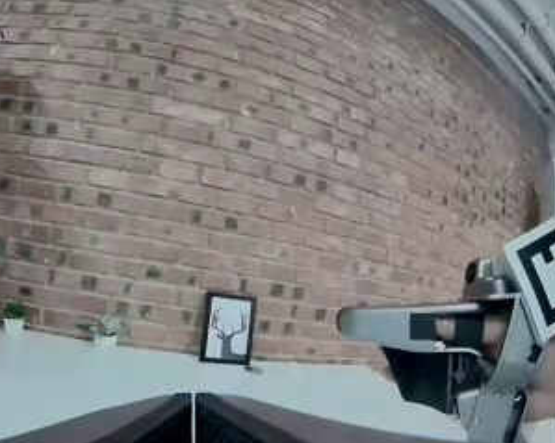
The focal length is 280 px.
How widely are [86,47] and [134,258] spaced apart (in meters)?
0.651

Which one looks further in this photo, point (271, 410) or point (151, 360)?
point (151, 360)

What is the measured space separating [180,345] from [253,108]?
75.1 centimetres

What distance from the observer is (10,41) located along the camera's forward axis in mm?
533

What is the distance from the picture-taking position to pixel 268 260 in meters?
0.855

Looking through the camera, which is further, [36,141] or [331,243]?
[331,243]

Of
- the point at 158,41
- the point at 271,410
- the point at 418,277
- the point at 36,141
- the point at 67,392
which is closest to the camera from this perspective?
the point at 271,410

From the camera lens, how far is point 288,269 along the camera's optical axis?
34.88 inches

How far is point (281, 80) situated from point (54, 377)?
104.2cm

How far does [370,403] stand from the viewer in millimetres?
696

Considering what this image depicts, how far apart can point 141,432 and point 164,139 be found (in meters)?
0.782

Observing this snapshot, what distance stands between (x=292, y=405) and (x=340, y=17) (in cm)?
134.0

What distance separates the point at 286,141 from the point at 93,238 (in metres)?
0.645

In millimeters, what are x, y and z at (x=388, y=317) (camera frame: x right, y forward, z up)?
(80, 193, -64)

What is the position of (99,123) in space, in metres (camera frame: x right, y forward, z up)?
(-0.465, 0.653, 0.289)

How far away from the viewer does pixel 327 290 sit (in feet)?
3.117

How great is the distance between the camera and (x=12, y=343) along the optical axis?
428 millimetres

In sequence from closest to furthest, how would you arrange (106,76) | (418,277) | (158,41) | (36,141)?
1. (36,141)
2. (106,76)
3. (158,41)
4. (418,277)

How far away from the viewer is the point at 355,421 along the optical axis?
579 millimetres

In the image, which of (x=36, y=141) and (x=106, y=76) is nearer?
(x=36, y=141)

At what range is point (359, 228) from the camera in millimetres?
1015

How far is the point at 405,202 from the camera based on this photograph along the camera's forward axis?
112.8 cm

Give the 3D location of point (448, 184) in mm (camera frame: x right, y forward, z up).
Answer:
(772, 1269, 177)
